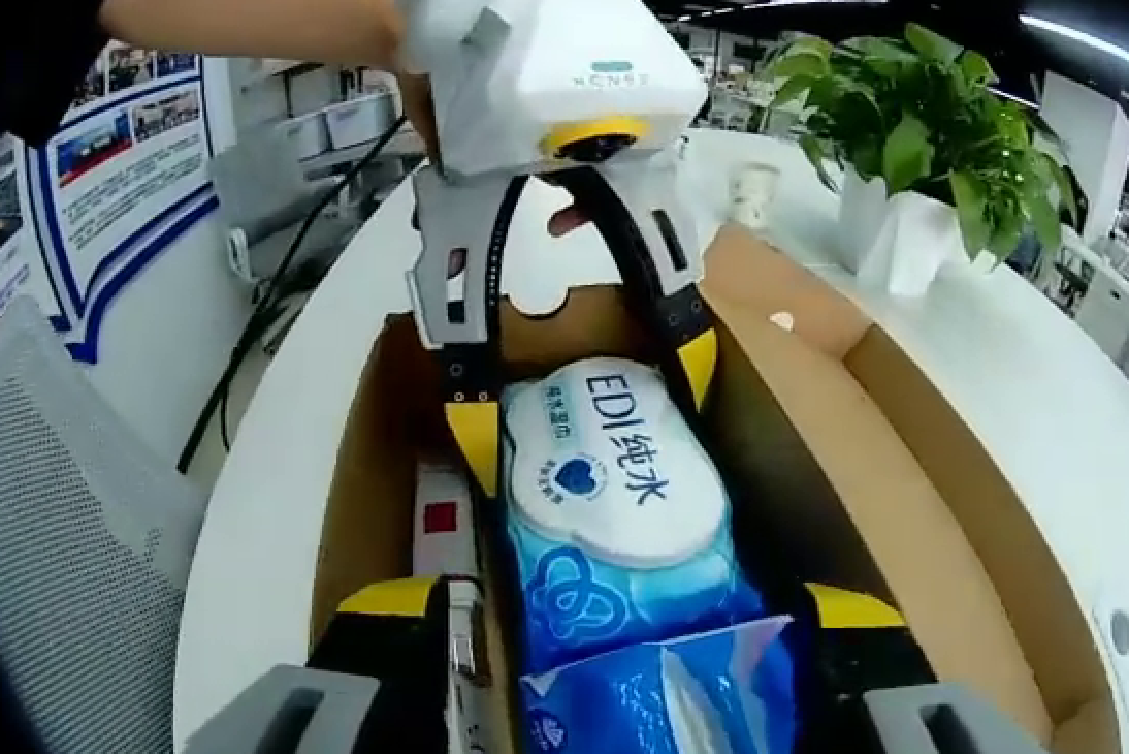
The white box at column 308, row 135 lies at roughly 1.42 metres from the camera.
